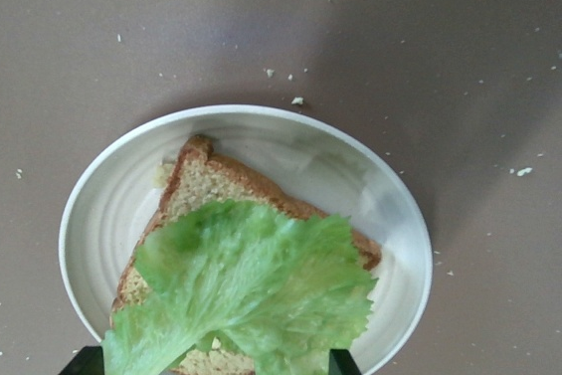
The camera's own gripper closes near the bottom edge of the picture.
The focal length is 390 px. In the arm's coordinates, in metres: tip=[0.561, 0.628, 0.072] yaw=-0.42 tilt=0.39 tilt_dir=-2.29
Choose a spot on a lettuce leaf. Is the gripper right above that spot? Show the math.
Lettuce leaf: pixel (254, 278)
Where the gripper would land: (225, 333)
Error right in the picture ~ 0.013 m
Error up in the picture ~ 0.033 m
Picture right, in the arm's axes = (cos(yaw), sin(yaw)) = (cos(-0.42), sin(-0.42)) = (0.913, -0.408)
Picture up, in the arm's axes = (-sin(yaw), cos(yaw)) = (0.408, 0.913)
Move = error right * picture right + error up * picture up = 0.013 * (0.913, -0.408) + 0.033 * (0.408, 0.913) = (0.025, 0.025) m
New position = tip + move = (0.561, 0.628) + (0.025, 0.025) = (0.586, 0.653) m
Distance to move = sqrt(0.025**2 + 0.025**2) = 0.035 m
Lined up (within 0.02 m)? 0.035 >= 0.02, so no
